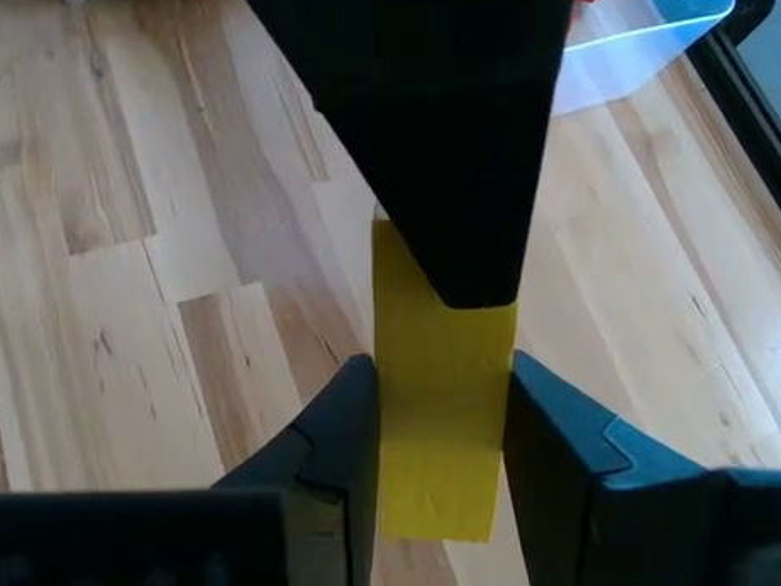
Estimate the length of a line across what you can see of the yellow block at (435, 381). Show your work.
Actual size ≈ 2.2 cm
Opposite edges: (380, 381), (509, 381)
Size in the image = 509 - 380 = 129 px
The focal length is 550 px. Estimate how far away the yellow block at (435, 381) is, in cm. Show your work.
Depth = focal length × actual size / size in the image = 550 × 2.2 / 129 = 9.4 cm
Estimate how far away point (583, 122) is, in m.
0.383
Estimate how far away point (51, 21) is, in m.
0.324
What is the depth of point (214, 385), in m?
0.273
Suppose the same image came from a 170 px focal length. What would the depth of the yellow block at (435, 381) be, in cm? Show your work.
Depth = focal length × actual size / size in the image = 170 × 2.2 / 129 = 2.9 cm
